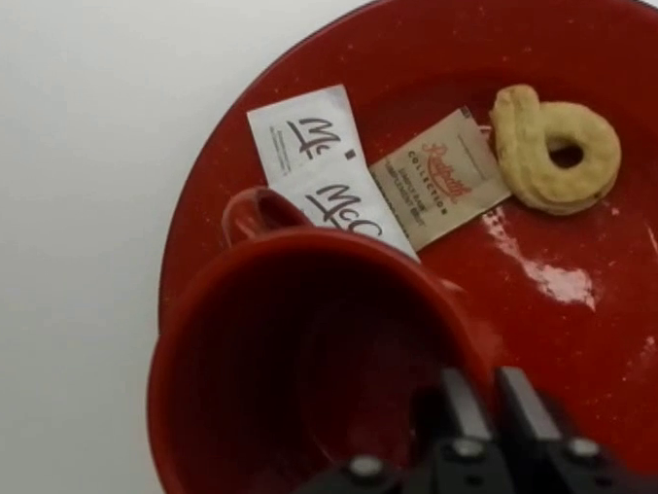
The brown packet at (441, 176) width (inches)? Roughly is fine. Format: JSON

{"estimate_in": 2}

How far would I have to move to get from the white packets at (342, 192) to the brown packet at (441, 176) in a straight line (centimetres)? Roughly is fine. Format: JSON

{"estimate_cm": 4}

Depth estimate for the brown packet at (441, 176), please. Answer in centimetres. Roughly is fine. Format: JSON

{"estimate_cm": 29}

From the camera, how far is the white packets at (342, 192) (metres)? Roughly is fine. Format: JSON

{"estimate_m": 0.29}

